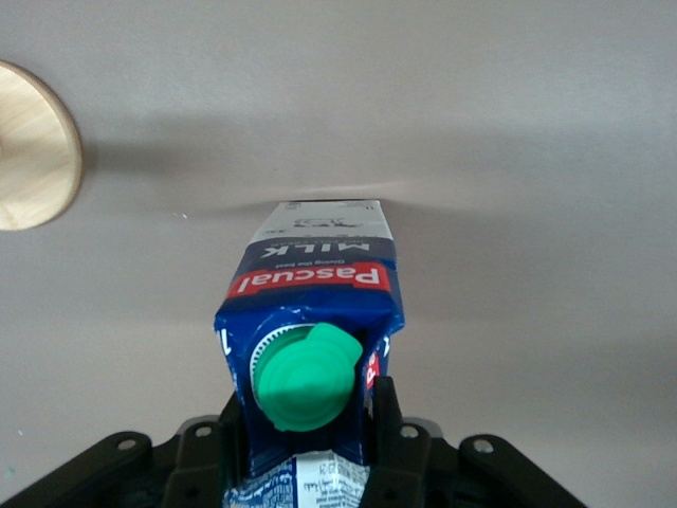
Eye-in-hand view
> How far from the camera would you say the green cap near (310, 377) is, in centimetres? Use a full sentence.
The distance from the camera to the green cap near (310, 377) is 12.2 cm.
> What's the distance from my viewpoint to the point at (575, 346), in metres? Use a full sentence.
From where the picture was taken, the point at (575, 346) is about 0.353 m away.
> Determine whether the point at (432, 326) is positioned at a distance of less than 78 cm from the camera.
Yes.
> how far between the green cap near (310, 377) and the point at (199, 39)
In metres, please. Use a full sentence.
The direct distance between the green cap near (310, 377) and the point at (199, 39) works out to 0.266 m.
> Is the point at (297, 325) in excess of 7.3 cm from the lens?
Yes.
